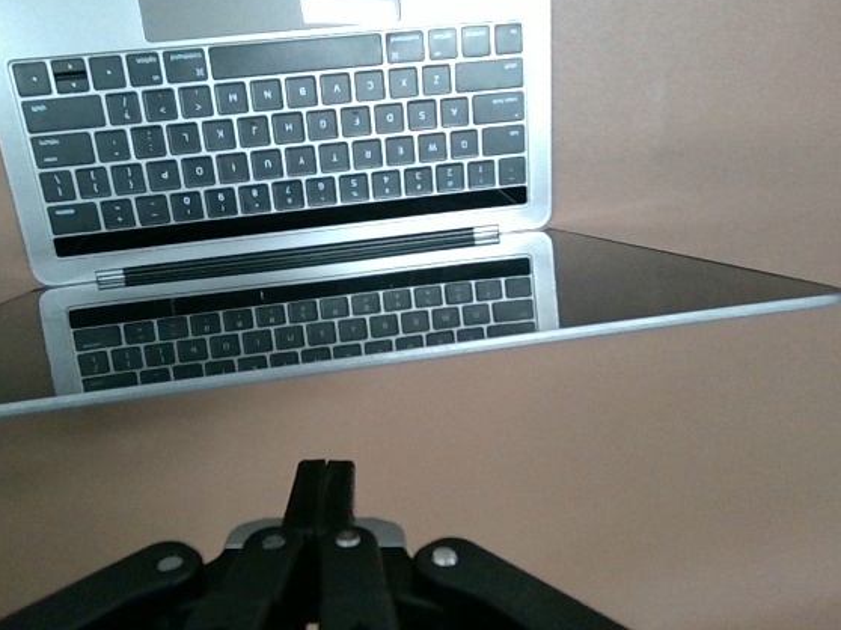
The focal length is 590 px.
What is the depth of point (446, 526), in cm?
41.1
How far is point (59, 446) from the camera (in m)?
0.358
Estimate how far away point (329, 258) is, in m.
0.344
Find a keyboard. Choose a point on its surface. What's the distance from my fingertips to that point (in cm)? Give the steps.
Where the fingertips would meet: pixel (326, 495), depth ≈ 16.4 cm
Keyboard: pixel (219, 133), depth ≈ 31.6 cm
Forward = object depth - fingertip depth = 31.6 - 16.4 = 15.2 cm
Right of the fingertips ≈ -6.8 cm
Down from the fingertips ≈ -13.9 cm
Straight-line distance = √(forward² + right² + down²) = √(15.2² + (-6.8)² + (-13.9)²) = 21.7 cm
